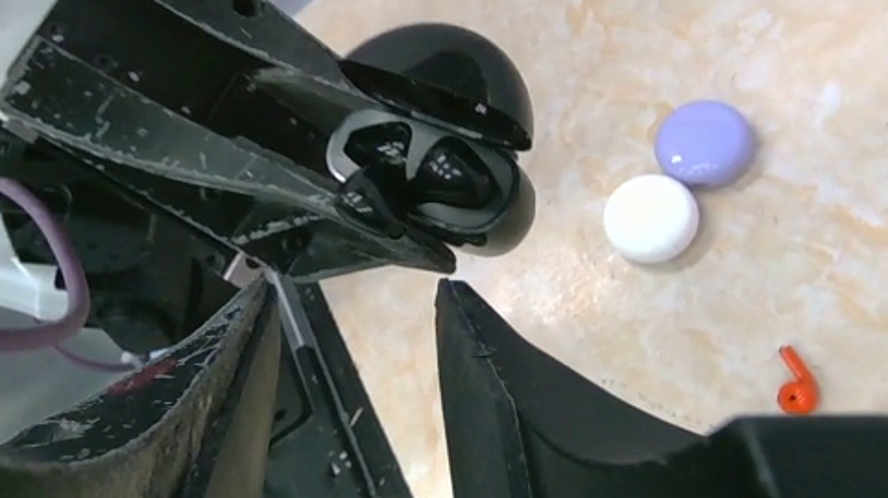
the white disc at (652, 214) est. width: 0.047 m
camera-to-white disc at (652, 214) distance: 0.381 m
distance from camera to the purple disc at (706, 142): 0.381 m
